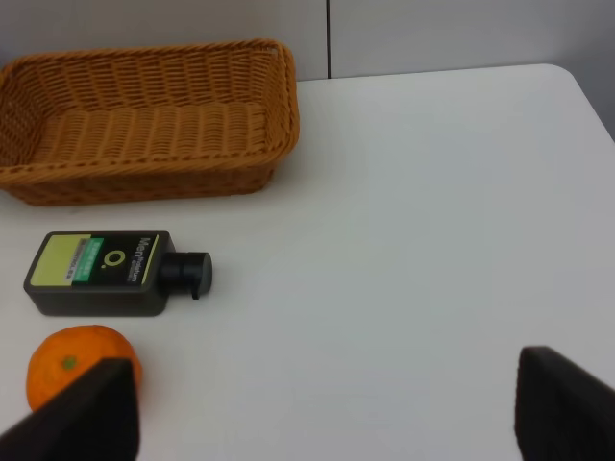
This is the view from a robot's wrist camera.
**Seen from the camera, which is farther off, the dark bottle at pixel (101, 274) or the tan basket at pixel (145, 177)?**
the tan basket

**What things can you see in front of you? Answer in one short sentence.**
I can see a brown woven basket, a dark bottle with a green label and an orange fruit on a white table.

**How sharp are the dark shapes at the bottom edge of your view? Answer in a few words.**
Blurry and out of focus.

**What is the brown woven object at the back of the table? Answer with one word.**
Basket

**What's the camera's distance to the surface at (341, 22)?**
62.2 cm

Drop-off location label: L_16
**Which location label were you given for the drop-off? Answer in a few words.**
L_16

